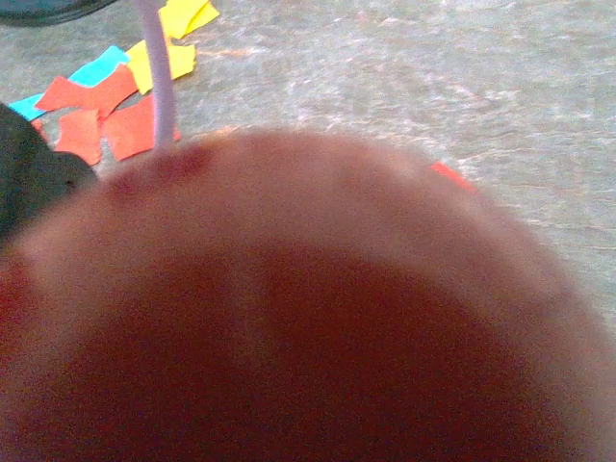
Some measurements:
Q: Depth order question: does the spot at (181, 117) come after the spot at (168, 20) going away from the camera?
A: no
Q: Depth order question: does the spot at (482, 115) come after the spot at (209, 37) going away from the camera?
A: no
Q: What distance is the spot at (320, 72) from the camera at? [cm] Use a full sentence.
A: The picture puts the spot at (320, 72) at a depth of 36 centimetres.
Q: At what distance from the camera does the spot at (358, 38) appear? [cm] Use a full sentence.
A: The spot at (358, 38) appears at a camera distance of 37 centimetres.
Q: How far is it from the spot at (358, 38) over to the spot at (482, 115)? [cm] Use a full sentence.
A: Measured point to point, the spot at (358, 38) and the spot at (482, 115) are 15 centimetres apart.
